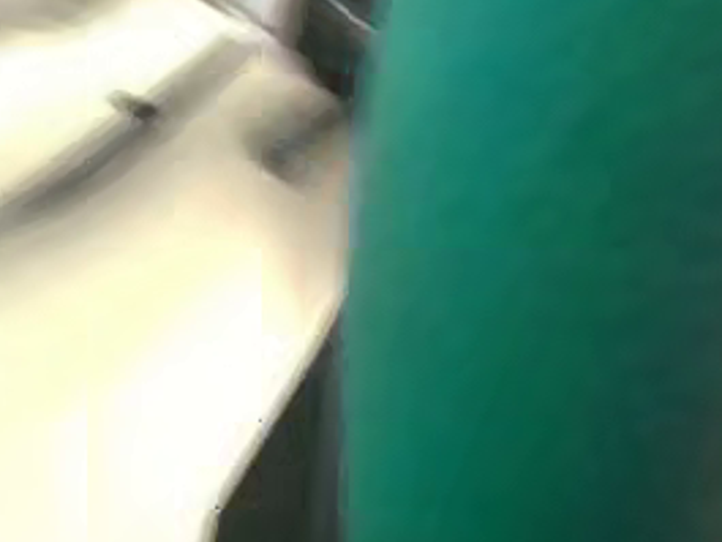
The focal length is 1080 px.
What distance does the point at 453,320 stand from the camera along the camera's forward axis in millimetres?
46

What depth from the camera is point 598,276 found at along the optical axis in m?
0.043

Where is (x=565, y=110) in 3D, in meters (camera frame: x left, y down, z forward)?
(-0.008, -0.006, 0.042)

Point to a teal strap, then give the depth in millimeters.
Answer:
(655, 153), 42 millimeters

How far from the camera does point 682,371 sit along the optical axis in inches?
1.76

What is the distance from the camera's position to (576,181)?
4.3 cm

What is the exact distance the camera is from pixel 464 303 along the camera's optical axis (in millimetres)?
46

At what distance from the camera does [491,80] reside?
1.71 inches

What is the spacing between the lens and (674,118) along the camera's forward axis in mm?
41

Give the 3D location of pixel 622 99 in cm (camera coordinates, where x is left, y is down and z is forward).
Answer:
(-1.0, -0.7, 4.1)

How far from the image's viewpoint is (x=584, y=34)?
4.1cm
